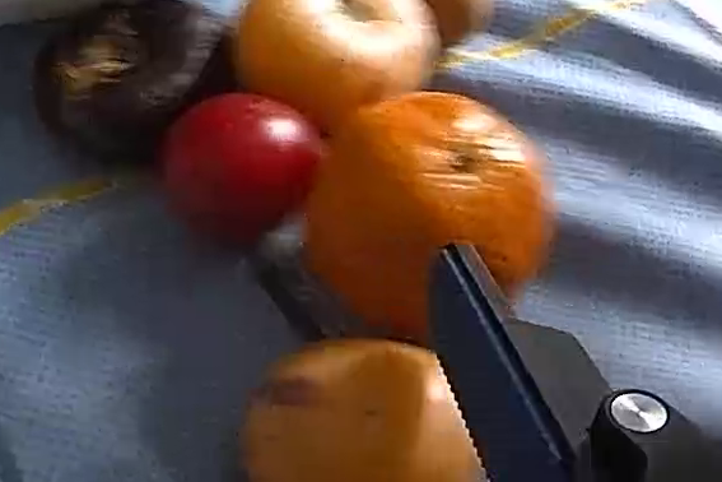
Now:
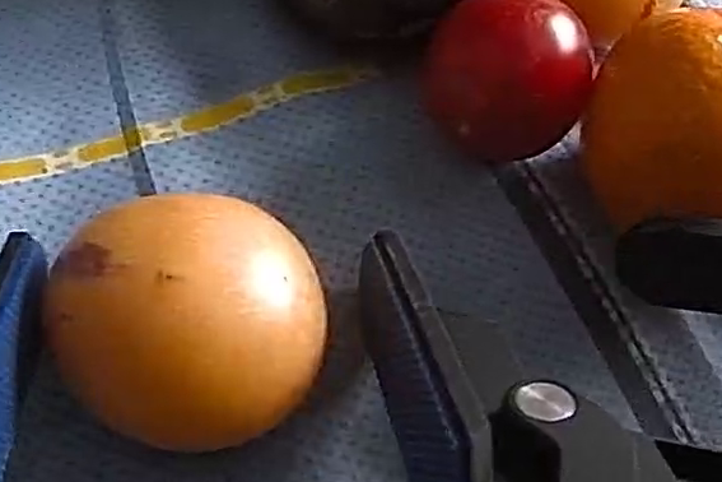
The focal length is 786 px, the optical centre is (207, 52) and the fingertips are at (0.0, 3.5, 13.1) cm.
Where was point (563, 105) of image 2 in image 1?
[280, 195]
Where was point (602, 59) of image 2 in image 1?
[326, 147]
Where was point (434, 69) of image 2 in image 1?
[167, 174]
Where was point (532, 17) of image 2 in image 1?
[246, 121]
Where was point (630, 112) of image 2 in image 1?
[327, 196]
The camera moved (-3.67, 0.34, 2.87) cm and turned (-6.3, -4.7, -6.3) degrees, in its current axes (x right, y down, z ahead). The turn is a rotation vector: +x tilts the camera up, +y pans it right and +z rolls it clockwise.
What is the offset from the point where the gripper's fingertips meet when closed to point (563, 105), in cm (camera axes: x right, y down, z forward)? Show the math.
Same point in image 1: (280, 195)
Lens distortion: too large to triangulate
Depth ≈ 12.3 cm
Right of the camera ≈ 6.0 cm
Down from the camera ≈ 0.9 cm
From the fingertips = (right, down, depth) - fingertips = (6.0, 0.9, 12.3) - (0.0, 3.5, 13.1) = (6.0, -2.6, -0.8) cm
Between the fingers? no
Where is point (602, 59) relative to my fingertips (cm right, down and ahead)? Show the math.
Same point in image 1: (326, 147)
Lens distortion: too large to triangulate
Depth ≈ 13.6 cm
Right of the camera ≈ 7.5 cm
Down from the camera ≈ 0.1 cm
From the fingertips = (right, down, depth) - fingertips = (7.5, 0.1, 13.6) - (0.0, 3.5, 13.1) = (7.5, -3.4, 0.5) cm
Between the fingers? no
